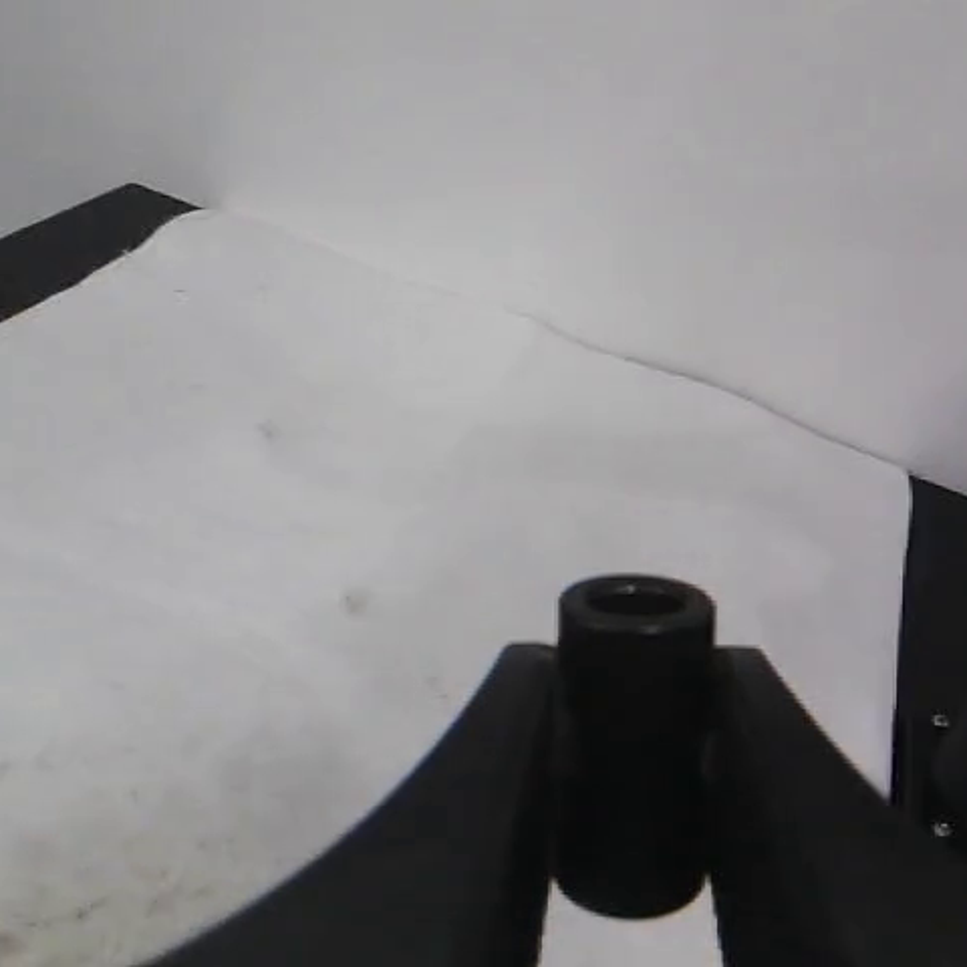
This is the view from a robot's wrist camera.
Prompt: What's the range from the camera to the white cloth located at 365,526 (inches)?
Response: 21.8 in

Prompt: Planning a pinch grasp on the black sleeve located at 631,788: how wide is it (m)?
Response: 0.015 m

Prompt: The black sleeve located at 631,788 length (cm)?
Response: 3.5 cm

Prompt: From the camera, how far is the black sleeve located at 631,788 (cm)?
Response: 10.3 cm

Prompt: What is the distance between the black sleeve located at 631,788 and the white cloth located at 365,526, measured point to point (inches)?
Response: 18.6 in

